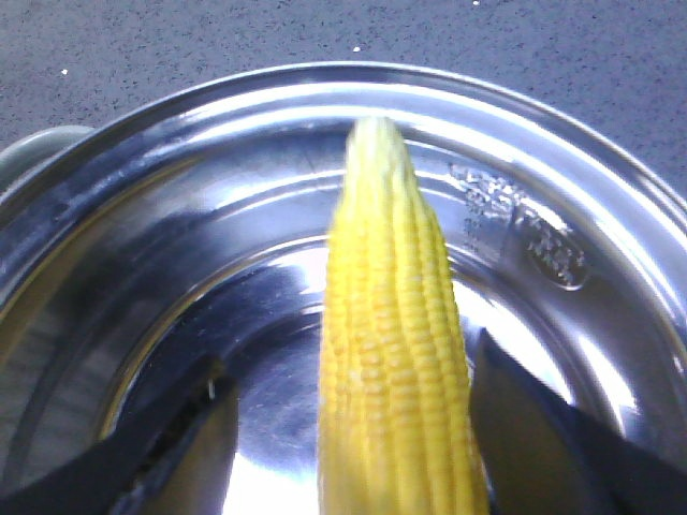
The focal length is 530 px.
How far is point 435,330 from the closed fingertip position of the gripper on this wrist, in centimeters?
2.2

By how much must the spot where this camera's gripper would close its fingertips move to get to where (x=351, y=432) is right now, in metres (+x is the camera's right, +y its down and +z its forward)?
(0.000, 0.012, 0.006)

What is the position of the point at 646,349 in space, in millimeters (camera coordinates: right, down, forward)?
(82, 28, 143)

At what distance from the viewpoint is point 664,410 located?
0.138 metres

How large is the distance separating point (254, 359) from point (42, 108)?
0.963 feet

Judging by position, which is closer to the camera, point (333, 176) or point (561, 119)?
point (561, 119)

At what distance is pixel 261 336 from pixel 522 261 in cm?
10.8

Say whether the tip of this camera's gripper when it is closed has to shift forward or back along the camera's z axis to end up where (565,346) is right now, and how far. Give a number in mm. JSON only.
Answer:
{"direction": "forward", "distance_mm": 53}

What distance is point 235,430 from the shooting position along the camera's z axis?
0.120 m

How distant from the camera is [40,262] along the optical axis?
167 millimetres

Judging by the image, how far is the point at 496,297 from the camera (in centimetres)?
18.8

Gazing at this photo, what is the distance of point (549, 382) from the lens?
0.177 meters

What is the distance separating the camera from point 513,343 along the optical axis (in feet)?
0.609

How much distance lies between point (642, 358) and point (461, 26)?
29.9 centimetres

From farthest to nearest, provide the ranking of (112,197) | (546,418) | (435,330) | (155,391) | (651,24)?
(651,24) > (155,391) > (112,197) > (435,330) > (546,418)

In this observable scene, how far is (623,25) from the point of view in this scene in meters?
0.357

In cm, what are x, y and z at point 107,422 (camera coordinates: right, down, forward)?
(-8.3, 6.4, 19.2)

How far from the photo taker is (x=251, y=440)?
20.9cm

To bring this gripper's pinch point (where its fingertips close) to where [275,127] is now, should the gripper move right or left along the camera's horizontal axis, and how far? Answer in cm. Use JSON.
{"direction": "left", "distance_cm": 2.5}

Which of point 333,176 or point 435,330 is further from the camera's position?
point 333,176

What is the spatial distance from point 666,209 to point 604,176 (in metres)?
0.018

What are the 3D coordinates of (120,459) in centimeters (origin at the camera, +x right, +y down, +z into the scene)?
(-3.1, 3.0, 7.5)

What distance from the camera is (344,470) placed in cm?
12.2

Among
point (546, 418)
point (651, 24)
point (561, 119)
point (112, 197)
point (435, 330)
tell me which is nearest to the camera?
point (546, 418)

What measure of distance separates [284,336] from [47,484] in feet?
0.504

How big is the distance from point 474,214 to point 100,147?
12.6cm

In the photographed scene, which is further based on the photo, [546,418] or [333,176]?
[333,176]
